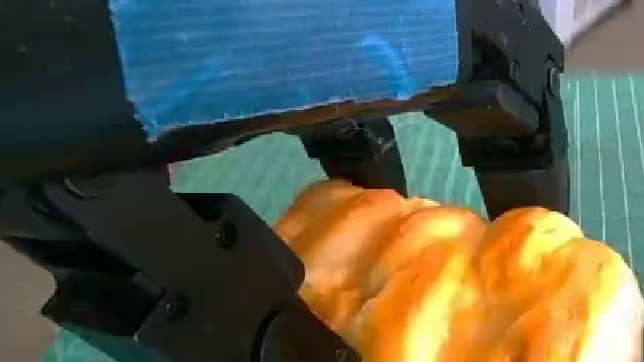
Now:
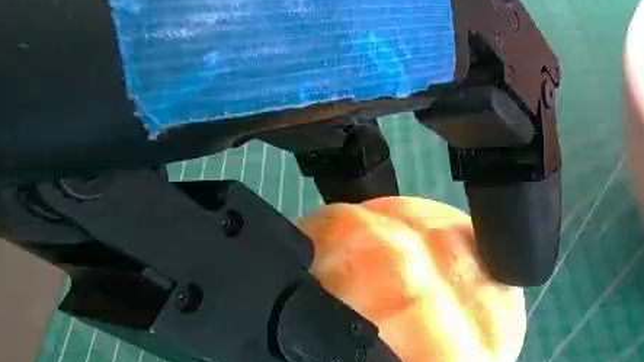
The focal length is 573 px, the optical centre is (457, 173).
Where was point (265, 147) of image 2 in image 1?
hidden
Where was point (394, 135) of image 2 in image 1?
hidden
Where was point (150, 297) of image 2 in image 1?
on the gripper
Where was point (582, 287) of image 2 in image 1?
out of view
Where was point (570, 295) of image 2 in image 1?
out of view
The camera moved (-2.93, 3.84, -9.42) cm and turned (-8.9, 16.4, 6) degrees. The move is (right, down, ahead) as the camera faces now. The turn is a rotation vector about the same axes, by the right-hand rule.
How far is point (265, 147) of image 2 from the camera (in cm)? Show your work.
Match in image 1: hidden, so can't triangulate
Estimated depth ≈ 31.1 cm
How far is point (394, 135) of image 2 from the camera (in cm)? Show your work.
Match in image 1: hidden, so can't triangulate
Estimated depth ≈ 32.4 cm
